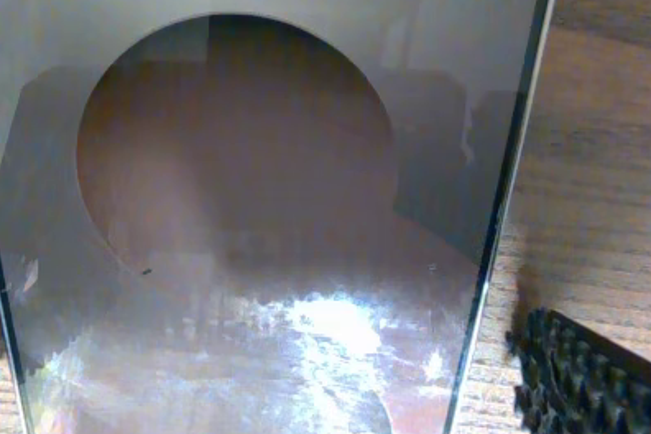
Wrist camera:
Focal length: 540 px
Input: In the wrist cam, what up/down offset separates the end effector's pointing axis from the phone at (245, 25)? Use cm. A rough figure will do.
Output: 6 centimetres up.
